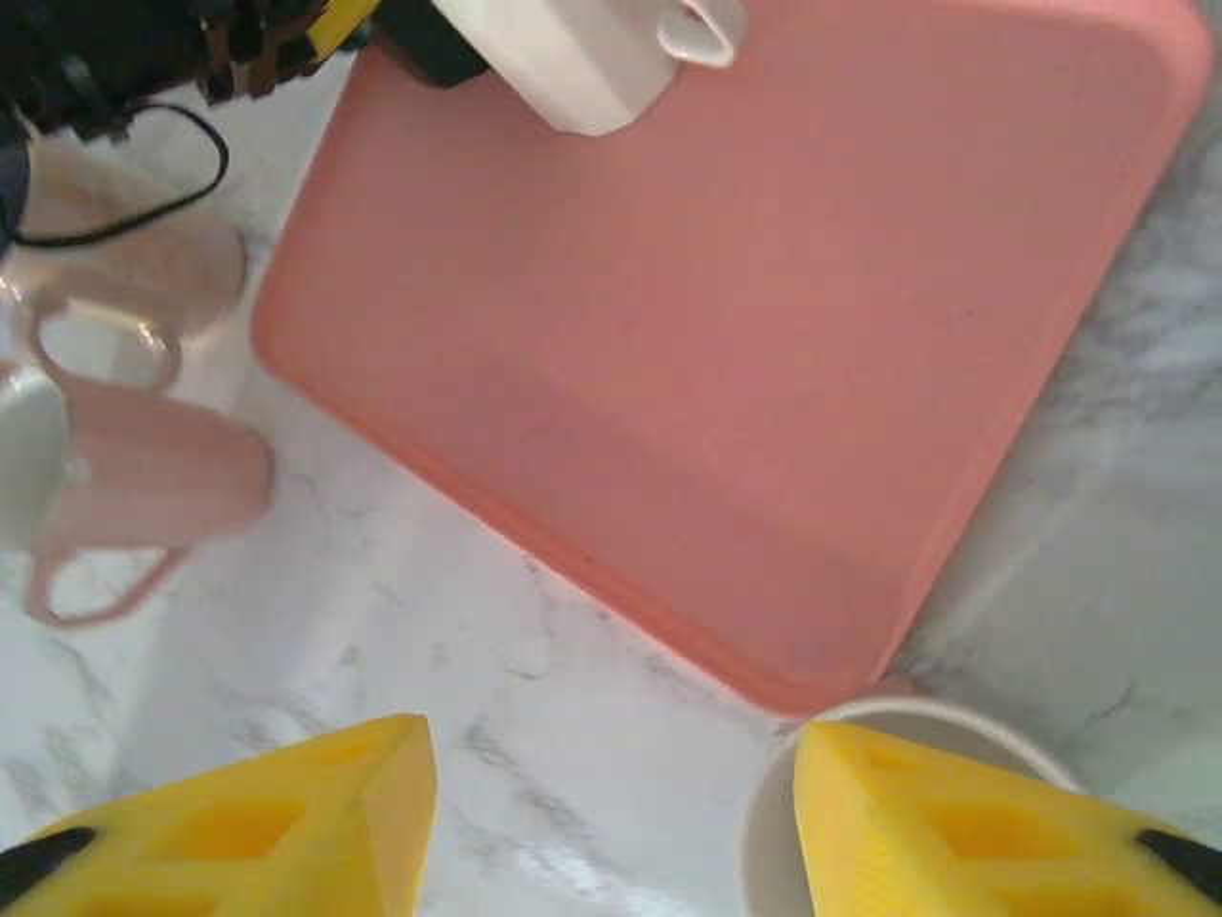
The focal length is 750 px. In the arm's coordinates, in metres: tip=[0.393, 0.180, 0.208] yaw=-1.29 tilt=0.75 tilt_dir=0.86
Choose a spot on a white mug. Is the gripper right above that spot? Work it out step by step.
White mug: at (583, 58)
Going straight down, the gripper lands at: (870, 657)
Offset right in the image ≈ -0.090 m
Offset up in the image ≈ 0.233 m
Image right, in the arm's axes = (cos(yaw), sin(yaw)) = (cos(-1.29), sin(-1.29)) = (0.277, -0.961)
Image up, in the arm's axes = (-sin(yaw), cos(yaw)) = (0.961, 0.277)
Move = offset right * image right + offset up * image up = -0.090 * (0.277, -0.961) + 0.233 * (0.961, 0.277) = (0.199, 0.151) m
New position = tip + move = (0.393, 0.180) + (0.199, 0.151) = (0.592, 0.331) m
Length of the move = sqrt(0.199^2 + 0.151^2) = 0.250 m
Lined up (within 0.02 m)? 0.250 >= 0.02, so no
